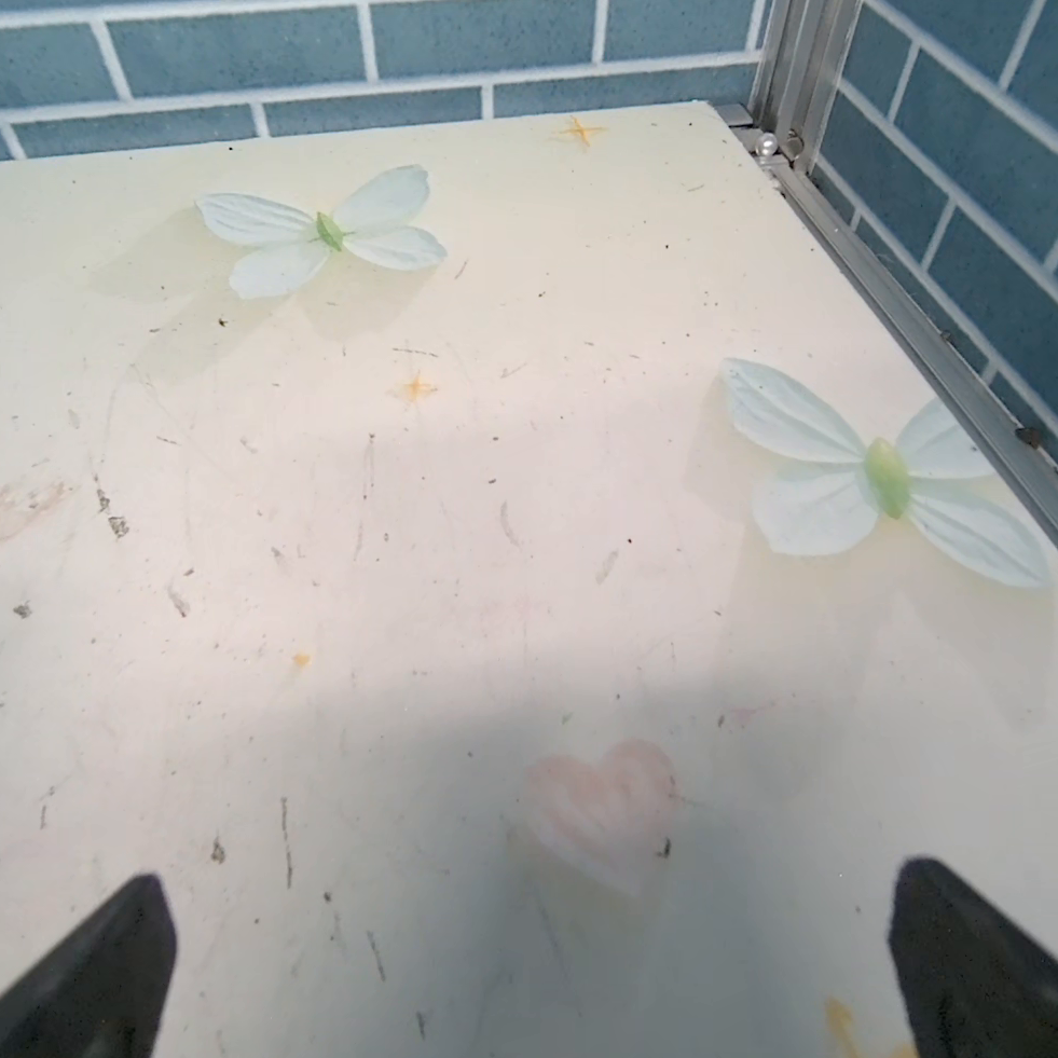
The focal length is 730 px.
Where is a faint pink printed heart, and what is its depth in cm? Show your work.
Location: (604, 808)
Endpoints: (532, 832), (676, 812)
Size in pixels = sqrt((676 - 532)**2 + (832 - 812)**2) = 145 px
True size ~ 3.5 cm
Distance = focal length * true size / size in pixels = 730 * 3.5 / 145 = 17.6 cm
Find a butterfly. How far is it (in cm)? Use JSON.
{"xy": [881, 484], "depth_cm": 23.8}
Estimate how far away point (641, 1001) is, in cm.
15.0
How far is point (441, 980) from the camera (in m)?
0.151
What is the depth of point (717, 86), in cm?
41.0
